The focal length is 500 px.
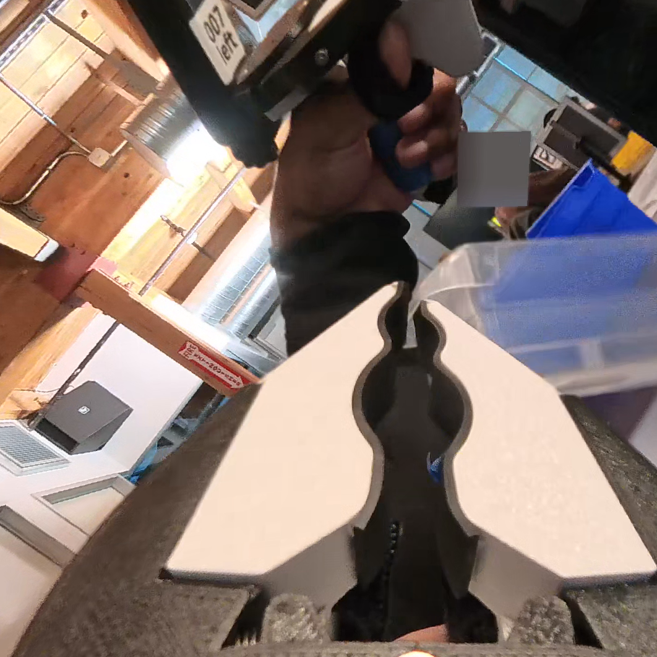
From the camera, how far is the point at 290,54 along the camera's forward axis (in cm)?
22.1

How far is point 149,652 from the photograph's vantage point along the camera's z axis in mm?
60

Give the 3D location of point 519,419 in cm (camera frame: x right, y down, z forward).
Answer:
(3.5, 1.7, 8.4)

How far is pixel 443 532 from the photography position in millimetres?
75

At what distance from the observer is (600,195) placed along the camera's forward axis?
0.425 meters

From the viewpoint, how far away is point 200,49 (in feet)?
0.832

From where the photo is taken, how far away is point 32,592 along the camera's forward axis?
2.757 m

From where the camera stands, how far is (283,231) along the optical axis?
0.988 feet

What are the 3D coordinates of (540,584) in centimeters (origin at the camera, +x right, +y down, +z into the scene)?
(2.8, 3.3, 6.0)

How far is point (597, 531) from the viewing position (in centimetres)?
6.4

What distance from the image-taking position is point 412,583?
245 mm
